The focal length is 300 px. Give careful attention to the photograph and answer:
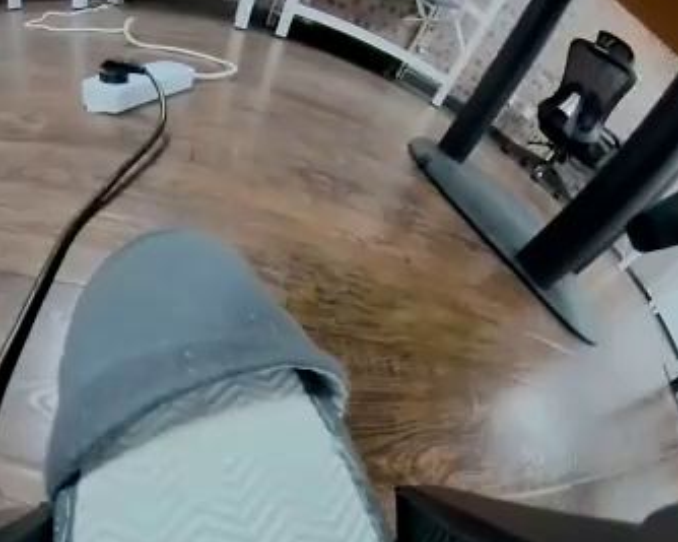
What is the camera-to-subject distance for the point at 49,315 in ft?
0.393

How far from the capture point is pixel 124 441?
70 mm

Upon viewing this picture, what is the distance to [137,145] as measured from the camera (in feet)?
0.903

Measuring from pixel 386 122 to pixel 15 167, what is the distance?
0.791 m

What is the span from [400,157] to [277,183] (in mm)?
369

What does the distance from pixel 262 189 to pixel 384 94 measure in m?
1.151

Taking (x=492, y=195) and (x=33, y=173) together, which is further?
(x=492, y=195)

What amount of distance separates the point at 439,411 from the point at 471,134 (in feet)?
2.581

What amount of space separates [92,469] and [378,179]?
477mm

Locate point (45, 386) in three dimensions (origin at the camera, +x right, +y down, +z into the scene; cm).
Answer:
(-14.0, 5.0, 9.5)

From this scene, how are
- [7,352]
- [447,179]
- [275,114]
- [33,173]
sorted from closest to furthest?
[7,352]
[33,173]
[275,114]
[447,179]

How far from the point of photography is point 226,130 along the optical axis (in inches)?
14.86

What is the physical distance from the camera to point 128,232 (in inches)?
7.50

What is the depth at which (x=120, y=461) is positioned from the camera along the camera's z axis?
0.215ft

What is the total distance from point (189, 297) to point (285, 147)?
34.1cm

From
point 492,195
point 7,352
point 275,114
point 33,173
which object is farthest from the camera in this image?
point 492,195

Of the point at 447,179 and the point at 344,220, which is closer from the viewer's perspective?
the point at 344,220

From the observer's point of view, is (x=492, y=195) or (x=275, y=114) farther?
(x=492, y=195)

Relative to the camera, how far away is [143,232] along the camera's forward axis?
197mm

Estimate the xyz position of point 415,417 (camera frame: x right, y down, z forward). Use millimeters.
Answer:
(58, 98, 207)

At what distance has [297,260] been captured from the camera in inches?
10.03

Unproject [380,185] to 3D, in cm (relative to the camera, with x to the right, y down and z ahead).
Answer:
(6.0, -12.0, 46.1)

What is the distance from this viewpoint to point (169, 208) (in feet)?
0.749
